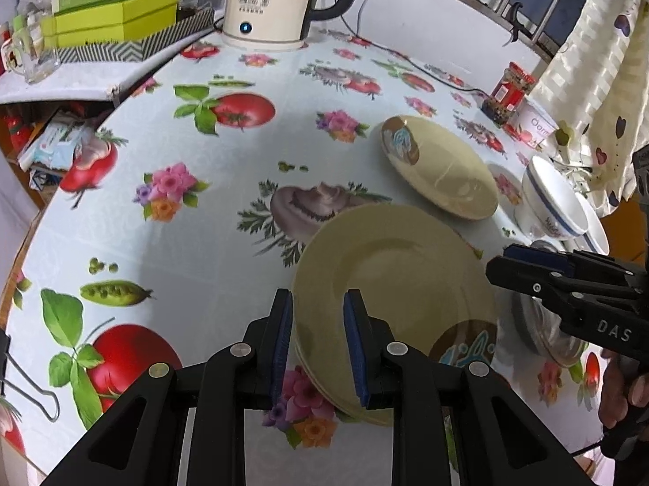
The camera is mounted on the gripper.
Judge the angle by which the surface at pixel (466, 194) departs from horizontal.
Around 13 degrees
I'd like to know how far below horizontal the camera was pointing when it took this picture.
Around 57 degrees
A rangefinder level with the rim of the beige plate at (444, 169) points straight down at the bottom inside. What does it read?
Around 1.2 cm
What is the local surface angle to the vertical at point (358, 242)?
Around 70 degrees
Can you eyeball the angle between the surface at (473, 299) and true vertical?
Around 63 degrees
